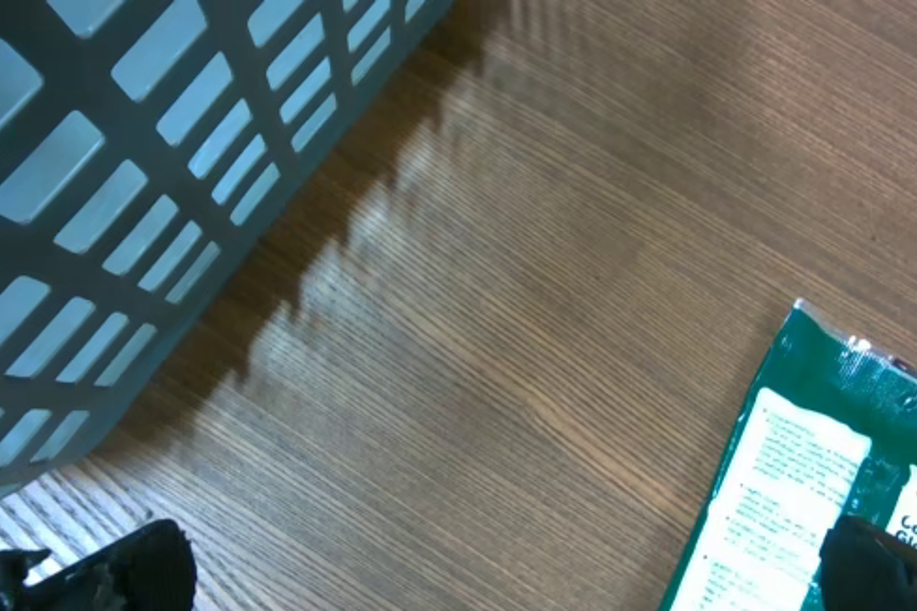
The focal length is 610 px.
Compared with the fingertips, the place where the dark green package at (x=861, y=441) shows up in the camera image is higher.
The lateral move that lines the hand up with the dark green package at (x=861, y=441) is 15 cm right.
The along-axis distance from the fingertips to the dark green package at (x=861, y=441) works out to 15 cm.
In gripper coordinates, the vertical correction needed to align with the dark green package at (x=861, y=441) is 9 cm down.
